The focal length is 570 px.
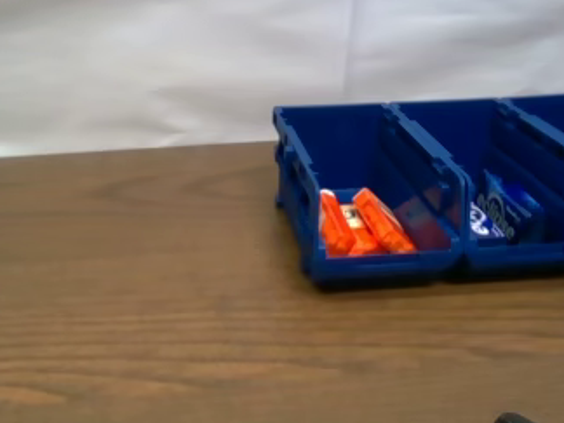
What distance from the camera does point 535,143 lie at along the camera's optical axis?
463 mm

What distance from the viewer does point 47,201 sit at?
0.496 metres

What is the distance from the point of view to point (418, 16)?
595 millimetres

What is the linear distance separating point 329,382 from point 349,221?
0.455 ft

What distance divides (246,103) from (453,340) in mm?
339

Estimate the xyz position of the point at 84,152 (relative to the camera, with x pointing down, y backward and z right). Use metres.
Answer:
(-0.064, -0.589, -0.213)

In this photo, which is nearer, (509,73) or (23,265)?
(23,265)

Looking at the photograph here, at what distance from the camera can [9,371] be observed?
0.314 m

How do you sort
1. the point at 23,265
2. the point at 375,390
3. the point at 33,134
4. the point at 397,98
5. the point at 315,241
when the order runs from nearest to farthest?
1. the point at 375,390
2. the point at 315,241
3. the point at 23,265
4. the point at 33,134
5. the point at 397,98

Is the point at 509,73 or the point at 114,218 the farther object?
the point at 509,73

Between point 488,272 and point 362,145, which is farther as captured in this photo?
point 362,145

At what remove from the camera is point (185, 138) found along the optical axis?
0.608 metres

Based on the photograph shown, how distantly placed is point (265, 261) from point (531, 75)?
40.5 cm

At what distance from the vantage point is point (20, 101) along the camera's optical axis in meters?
0.548

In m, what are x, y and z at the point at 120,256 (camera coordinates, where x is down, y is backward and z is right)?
(0.035, -0.427, -0.126)

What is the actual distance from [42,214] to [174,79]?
0.197 meters

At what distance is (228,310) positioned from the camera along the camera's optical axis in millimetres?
377

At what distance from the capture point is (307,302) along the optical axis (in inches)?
15.36

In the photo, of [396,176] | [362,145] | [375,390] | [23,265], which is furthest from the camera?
[362,145]

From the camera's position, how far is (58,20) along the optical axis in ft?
1.704

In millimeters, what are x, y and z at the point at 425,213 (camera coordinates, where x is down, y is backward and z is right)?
(2, -415, 99)

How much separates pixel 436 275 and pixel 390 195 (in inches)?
3.56

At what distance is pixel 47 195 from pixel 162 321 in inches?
8.46
